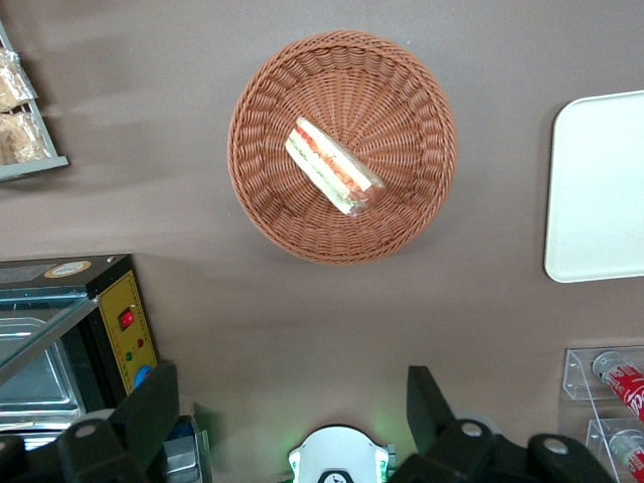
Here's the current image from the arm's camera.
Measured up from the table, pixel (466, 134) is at zero millimetres.
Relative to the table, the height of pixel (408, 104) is seventeen millimetres.
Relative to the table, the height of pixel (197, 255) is zero millimetres.
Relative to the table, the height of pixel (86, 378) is one hundred thirty-seven millimetres.
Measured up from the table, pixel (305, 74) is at nineteen millimetres.
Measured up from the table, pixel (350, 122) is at nineteen millimetres.
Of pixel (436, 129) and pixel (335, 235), pixel (335, 235) is lower.
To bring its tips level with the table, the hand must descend four hundred thirty millimetres.
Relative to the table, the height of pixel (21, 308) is one hundred twenty-two millimetres.
